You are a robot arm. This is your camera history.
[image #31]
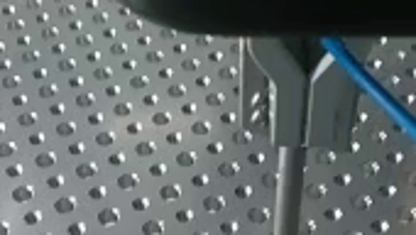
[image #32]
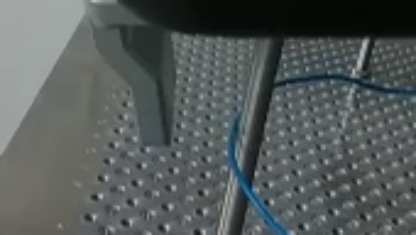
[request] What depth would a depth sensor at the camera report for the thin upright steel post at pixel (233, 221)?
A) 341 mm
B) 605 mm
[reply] A)
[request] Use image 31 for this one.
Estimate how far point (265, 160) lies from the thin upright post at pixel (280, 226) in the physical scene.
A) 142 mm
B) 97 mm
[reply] B)
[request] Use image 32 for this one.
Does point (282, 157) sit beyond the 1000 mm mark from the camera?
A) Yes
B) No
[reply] B)
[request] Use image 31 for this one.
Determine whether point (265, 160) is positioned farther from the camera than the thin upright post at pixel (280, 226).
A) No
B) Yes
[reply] B)
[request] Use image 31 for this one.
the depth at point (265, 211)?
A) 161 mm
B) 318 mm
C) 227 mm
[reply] B)
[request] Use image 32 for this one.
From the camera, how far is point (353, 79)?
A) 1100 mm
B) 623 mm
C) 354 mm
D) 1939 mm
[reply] B)
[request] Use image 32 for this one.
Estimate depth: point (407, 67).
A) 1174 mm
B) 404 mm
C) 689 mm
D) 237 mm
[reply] C)
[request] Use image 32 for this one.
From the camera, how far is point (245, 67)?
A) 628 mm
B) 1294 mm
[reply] A)
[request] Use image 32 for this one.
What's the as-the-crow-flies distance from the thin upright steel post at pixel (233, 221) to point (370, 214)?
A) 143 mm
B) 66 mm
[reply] A)
